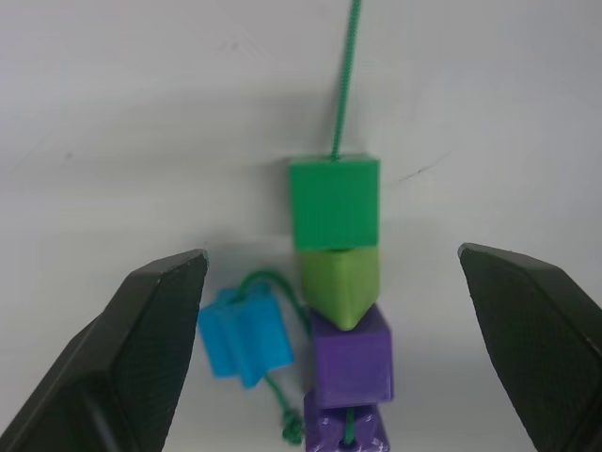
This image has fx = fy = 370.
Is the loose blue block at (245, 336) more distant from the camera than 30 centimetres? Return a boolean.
false
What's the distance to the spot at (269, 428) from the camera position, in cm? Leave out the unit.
18
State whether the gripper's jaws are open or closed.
The gripper's jaws are open.
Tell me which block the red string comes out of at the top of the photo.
The string is green, not red; dark green block.
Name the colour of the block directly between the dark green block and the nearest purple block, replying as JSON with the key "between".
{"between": "light green"}
